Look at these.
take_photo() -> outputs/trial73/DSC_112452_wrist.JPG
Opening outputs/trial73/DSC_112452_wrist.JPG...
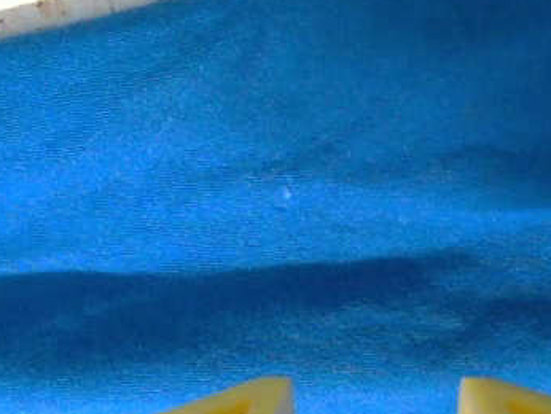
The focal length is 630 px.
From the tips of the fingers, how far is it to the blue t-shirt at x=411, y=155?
4.5 cm

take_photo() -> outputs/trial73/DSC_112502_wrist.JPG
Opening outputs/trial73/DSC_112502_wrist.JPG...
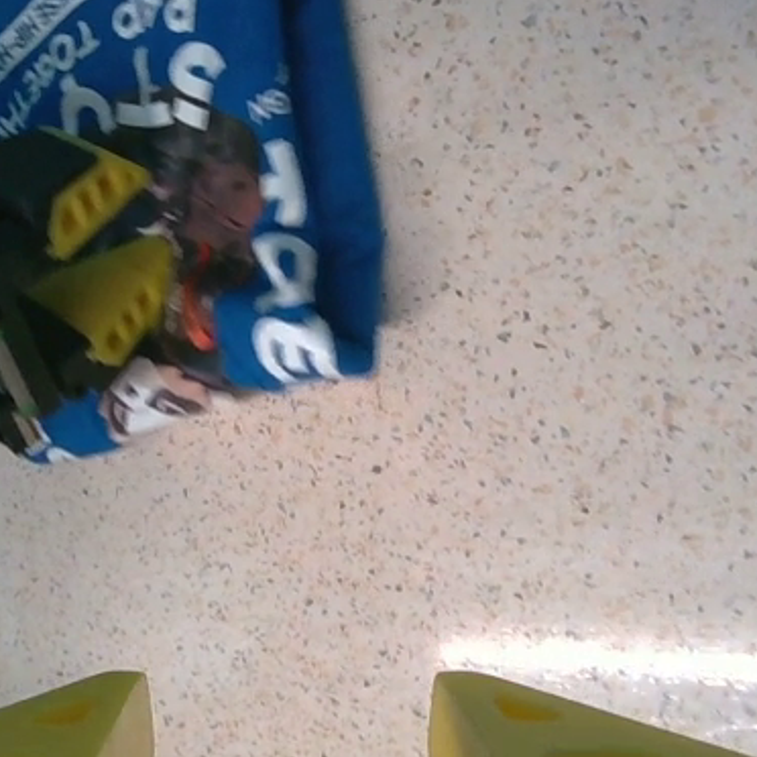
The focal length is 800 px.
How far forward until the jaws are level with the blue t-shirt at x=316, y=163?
21.9 cm

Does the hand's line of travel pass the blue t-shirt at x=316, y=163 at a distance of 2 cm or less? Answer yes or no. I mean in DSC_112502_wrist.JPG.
no

